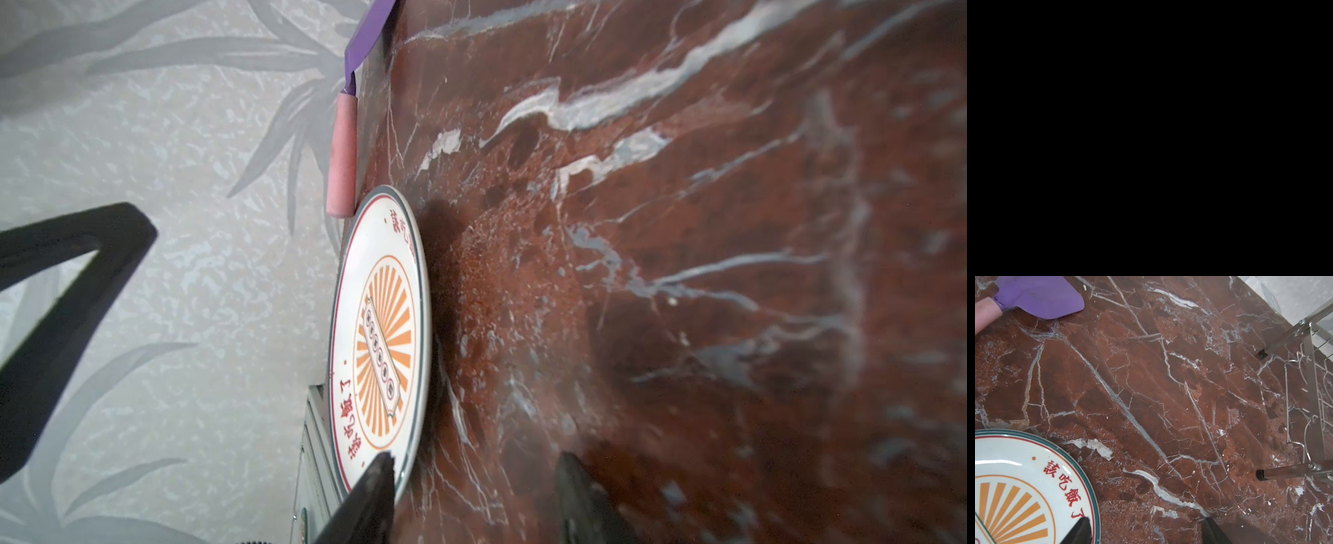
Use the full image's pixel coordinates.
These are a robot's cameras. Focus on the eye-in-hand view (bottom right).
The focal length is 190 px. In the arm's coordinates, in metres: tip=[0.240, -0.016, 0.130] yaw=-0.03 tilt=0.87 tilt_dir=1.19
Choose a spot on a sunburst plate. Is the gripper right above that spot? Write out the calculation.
Sunburst plate: at (975, 517)
Where the gripper would land: (1101, 510)
Error right in the image ≈ -0.106 m
Error up in the image ≈ -0.002 m
Image right, in the arm's axes = (cos(yaw), sin(yaw)) = (cos(-0.03), sin(-0.03)) = (1.000, -0.030)
Image up, in the arm's axes = (-sin(yaw), cos(yaw)) = (0.030, 1.000)
Move = error right · image right + error up · image up = -0.106 · (1.000, -0.030) + (-0.002) · (0.030, 1.000) = (-0.106, 0.001) m
New position = tip + move = (0.240, -0.016) + (-0.106, 0.001) = (0.134, -0.015) m
Length of the move = √((-0.106)² + 0.001²) = 0.106 m
Lined up (within 0.02 m)? 0.106 ≥ 0.02, so no
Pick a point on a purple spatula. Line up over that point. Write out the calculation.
Purple spatula: at (1039, 293)
Where the gripper would land: (1101, 510)
Error right in the image ≈ -0.093 m
Error up in the image ≈ 0.221 m
Image right, in the arm's axes = (cos(yaw), sin(yaw)) = (cos(-0.03), sin(-0.03)) = (1.000, -0.030)
Image up, in the arm's axes = (-sin(yaw), cos(yaw)) = (0.030, 1.000)
Move = error right · image right + error up · image up = -0.093 · (1.000, -0.030) + 0.221 · (0.030, 1.000) = (-0.086, 0.224) m
New position = tip + move = (0.240, -0.016) + (-0.086, 0.224) = (0.154, 0.208) m
Length of the move = √((-0.086)² + 0.224²) = 0.240 m
Lined up to begin with (within 0.02 m)? 0.240 ≥ 0.02, so no
